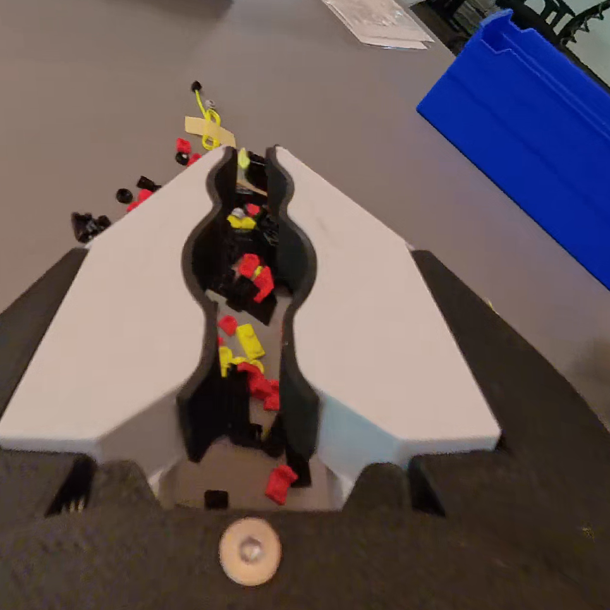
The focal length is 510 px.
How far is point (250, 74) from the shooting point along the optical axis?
36.4 cm

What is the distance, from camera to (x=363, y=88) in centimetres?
47.2

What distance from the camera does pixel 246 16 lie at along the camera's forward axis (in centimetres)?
41.4

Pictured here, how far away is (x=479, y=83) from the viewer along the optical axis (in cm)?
46.8

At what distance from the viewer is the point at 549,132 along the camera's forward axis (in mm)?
465

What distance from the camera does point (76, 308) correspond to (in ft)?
0.268

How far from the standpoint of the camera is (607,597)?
0.060 metres

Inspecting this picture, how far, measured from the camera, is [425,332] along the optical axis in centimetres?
8.3
